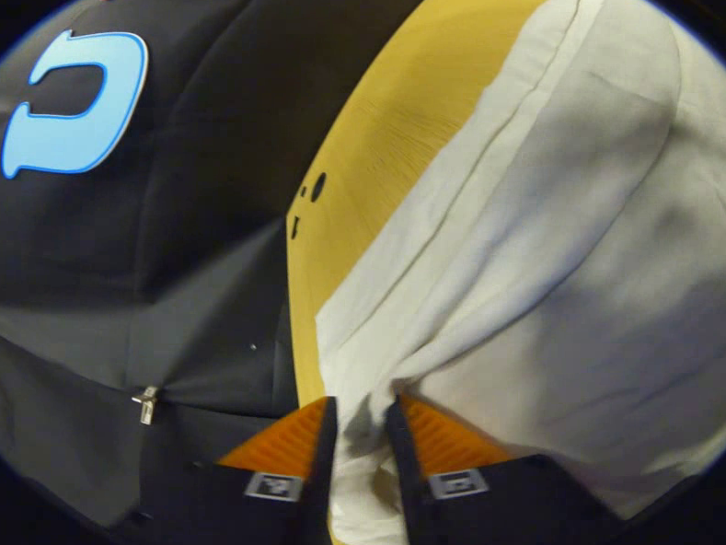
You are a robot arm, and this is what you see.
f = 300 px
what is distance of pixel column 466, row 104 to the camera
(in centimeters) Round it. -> 15 centimeters or so.
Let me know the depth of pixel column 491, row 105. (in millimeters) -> 123 millimeters, roughly.
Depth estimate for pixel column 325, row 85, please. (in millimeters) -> It's roughly 374 millimeters from the lens.
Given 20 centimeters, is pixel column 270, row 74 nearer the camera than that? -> nope
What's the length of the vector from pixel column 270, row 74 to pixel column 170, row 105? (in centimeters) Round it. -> Looks like 16 centimeters.
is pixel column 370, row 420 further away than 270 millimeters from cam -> nope
